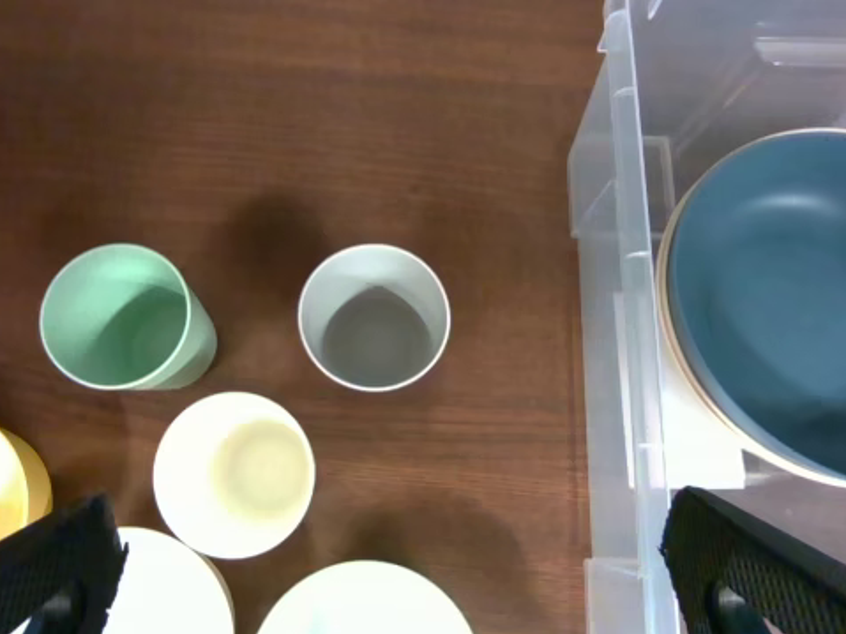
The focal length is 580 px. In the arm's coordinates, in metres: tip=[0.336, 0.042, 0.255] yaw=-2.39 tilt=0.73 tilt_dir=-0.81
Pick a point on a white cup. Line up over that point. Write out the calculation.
White cup: at (375, 318)
Where the gripper would land: (399, 490)
Gap right in the image ≈ -0.017 m
Gap up in the image ≈ 0.108 m
Image right, in the arm's axes = (cos(yaw), sin(yaw)) = (cos(-2.39), sin(-2.39)) = (-0.731, -0.683)
Image up, in the arm's axes = (-sin(yaw), cos(yaw)) = (0.683, -0.731)
Move = gap right × image right + gap up × image up = -0.017 × (-0.731, -0.683) + 0.108 × (0.683, -0.731) = (0.086, -0.067) m
Goal = tip + move = (0.336, 0.042) + (0.086, -0.067) = (0.422, -0.025) m
Distance to move = √(0.086² + (-0.067)²) = 0.109 m
Lined up to begin with (within 0.02 m)? 0.109 ≥ 0.02, so no
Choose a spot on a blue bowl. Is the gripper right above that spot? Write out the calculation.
Blue bowl: at (811, 256)
Where the gripper would land: (399, 490)
Gap right in the image ≈ 0.256 m
Gap up in the image ≈ 0.142 m
Image right, in the arm's axes = (cos(yaw), sin(yaw)) = (cos(-2.39), sin(-2.39)) = (-0.731, -0.683)
Image up, in the arm's axes = (-sin(yaw), cos(yaw)) = (0.683, -0.731)
Move = gap right × image right + gap up × image up = 0.256 × (-0.731, -0.683) + 0.142 × (0.683, -0.731) = (-0.090, -0.279) m
Goal = tip + move = (0.336, 0.042) + (-0.090, -0.279) = (0.246, -0.237) m
Distance to move = √((-0.090)² + (-0.279)²) = 0.293 m
Lined up (within 0.02 m)? 0.293 ≥ 0.02, so no
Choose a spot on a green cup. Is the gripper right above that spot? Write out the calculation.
Green cup: at (128, 334)
Where the gripper would land: (399, 490)
Gap right in the image ≈ -0.174 m
Gap up in the image ≈ 0.092 m
Image right, in the arm's axes = (cos(yaw), sin(yaw)) = (cos(-2.39), sin(-2.39)) = (-0.731, -0.683)
Image up, in the arm's axes = (-sin(yaw), cos(yaw)) = (0.683, -0.731)
Move = gap right × image right + gap up × image up = -0.174 × (-0.731, -0.683) + 0.092 × (0.683, -0.731) = (0.190, 0.052) m
Goal = tip + move = (0.336, 0.042) + (0.190, 0.052) = (0.526, 0.094) m
Distance to move = √(0.190² + 0.052²) = 0.197 m
Lined up (within 0.02 m)? 0.197 ≥ 0.02, so no
